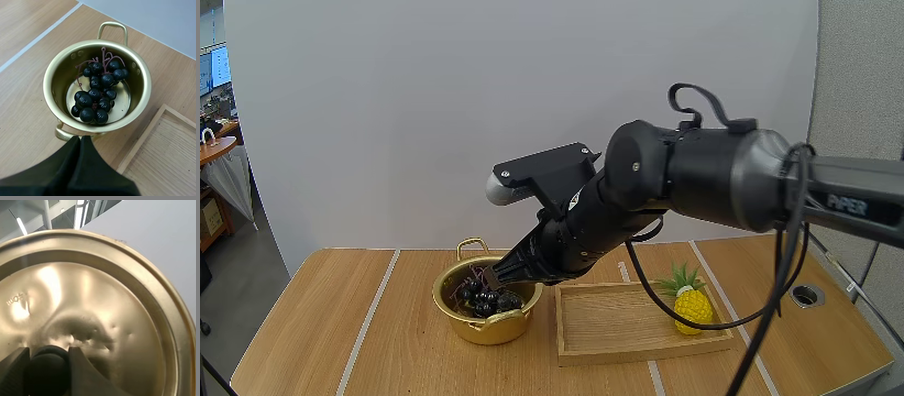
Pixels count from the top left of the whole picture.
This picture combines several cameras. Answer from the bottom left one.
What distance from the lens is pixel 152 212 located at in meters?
0.511

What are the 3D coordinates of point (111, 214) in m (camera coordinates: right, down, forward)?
(0.030, -0.195, 0.507)

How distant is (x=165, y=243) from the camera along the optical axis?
19.19 inches

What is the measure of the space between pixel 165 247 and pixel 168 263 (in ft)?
0.128

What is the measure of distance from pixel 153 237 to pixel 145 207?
82mm

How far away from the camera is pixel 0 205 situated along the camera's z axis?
160.2cm

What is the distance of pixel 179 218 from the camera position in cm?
50.9

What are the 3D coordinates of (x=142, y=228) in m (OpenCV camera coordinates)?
(0.100, -0.156, 0.497)

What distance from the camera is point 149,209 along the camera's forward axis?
1.684 feet

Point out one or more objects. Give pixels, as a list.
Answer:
- gold lid (58,311)

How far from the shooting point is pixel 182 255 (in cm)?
48.1

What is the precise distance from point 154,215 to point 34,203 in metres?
1.590

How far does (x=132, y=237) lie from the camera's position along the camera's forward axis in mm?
489

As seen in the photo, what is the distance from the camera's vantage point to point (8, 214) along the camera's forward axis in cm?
172.7
